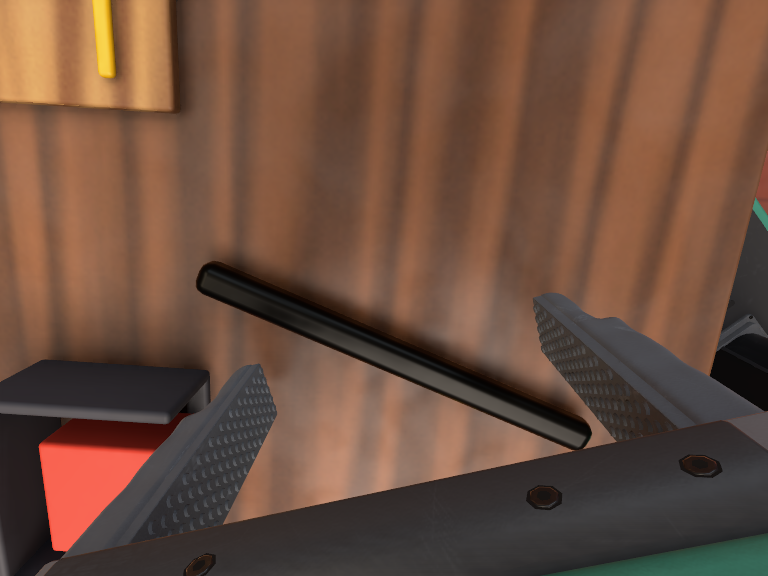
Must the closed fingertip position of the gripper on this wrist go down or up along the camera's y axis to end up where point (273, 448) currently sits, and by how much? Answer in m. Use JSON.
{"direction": "down", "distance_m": 0.047}

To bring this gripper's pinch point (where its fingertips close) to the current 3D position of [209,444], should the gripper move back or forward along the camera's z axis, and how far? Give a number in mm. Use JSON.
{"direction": "back", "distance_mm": 50}

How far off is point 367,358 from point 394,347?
0.012 meters

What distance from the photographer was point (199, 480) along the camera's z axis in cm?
12.4

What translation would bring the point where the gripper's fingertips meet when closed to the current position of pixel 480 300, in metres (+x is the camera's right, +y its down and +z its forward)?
(0.035, -0.023, 0.011)

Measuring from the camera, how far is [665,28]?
0.168 m

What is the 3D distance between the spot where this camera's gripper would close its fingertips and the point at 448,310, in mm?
31

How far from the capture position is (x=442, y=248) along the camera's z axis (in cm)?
18.9

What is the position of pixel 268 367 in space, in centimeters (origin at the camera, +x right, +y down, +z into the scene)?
(-5.2, 3.6, 20.3)

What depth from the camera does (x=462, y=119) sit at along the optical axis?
177mm

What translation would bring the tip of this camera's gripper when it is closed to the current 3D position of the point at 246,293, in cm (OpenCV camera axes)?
(-6.1, -2.6, -0.3)

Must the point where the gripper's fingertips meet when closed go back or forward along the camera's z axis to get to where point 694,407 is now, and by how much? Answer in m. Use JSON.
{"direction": "back", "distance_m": 0.096}

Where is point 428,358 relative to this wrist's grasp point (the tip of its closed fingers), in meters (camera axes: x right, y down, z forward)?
(0.012, 0.001, 0.005)

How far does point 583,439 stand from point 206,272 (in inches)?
6.73

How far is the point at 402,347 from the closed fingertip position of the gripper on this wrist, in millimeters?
6

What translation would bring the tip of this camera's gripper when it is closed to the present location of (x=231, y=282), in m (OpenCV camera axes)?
(-0.067, -0.030, -0.003)

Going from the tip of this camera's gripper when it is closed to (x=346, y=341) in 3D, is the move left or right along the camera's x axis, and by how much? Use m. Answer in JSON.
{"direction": "left", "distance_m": 0.022}

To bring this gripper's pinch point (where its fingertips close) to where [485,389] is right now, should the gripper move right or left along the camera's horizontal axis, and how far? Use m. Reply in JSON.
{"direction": "right", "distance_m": 0.036}

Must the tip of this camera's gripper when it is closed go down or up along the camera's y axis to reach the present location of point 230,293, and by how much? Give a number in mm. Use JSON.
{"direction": "up", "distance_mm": 26}
